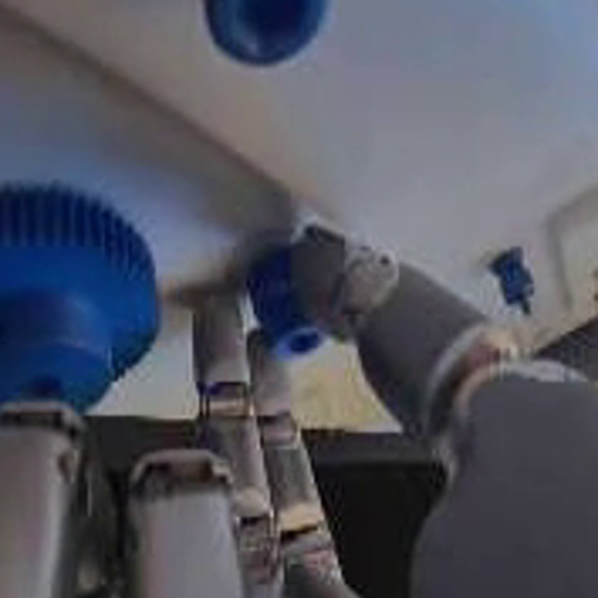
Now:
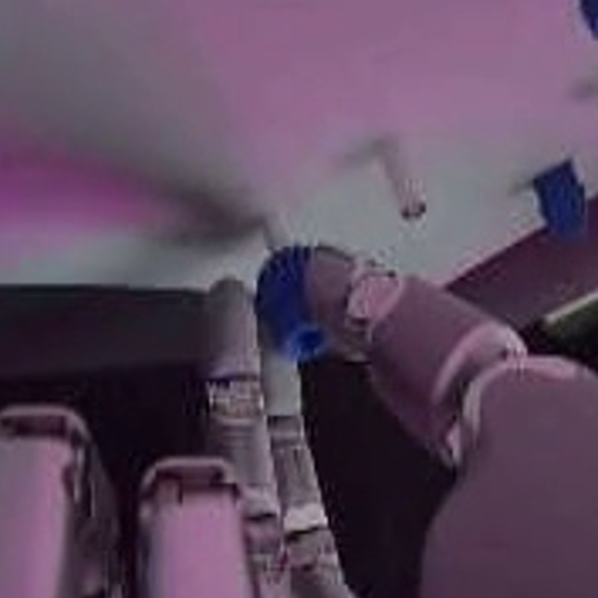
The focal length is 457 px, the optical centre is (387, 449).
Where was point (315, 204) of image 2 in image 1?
[344, 382]
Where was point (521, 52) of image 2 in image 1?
[470, 300]
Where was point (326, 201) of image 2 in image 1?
[350, 380]
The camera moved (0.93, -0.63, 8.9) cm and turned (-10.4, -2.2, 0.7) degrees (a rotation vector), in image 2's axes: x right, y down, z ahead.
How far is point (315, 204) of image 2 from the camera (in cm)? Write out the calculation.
Same point in image 1: (344, 382)
Lens distortion: too large to triangulate
Depth ~ 14.0 cm
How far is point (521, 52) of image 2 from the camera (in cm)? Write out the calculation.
Same point in image 1: (470, 300)
Lens distortion: too large to triangulate
Depth ~ 10.4 cm
